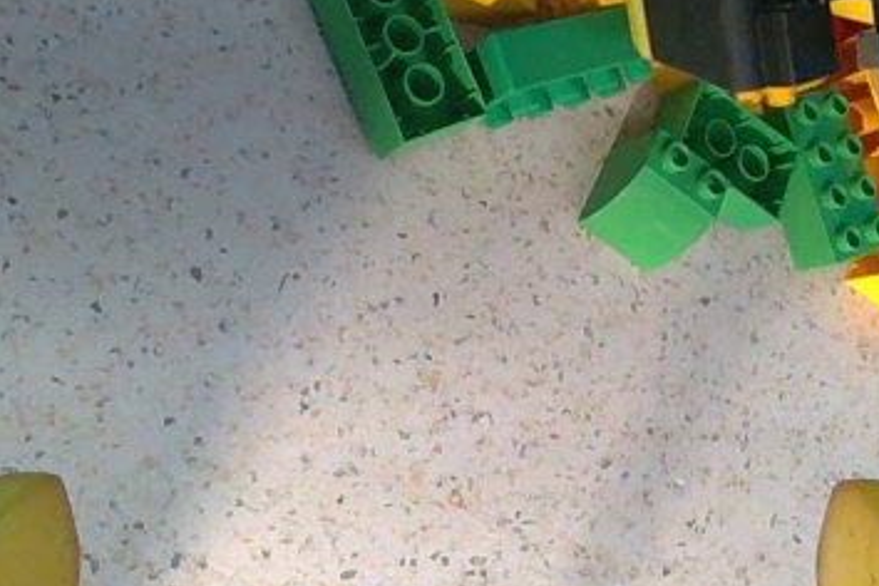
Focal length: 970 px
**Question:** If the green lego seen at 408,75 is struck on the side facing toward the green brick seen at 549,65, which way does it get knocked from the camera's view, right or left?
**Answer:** Left.

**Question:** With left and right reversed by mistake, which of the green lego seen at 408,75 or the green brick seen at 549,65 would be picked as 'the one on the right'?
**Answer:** The green lego.

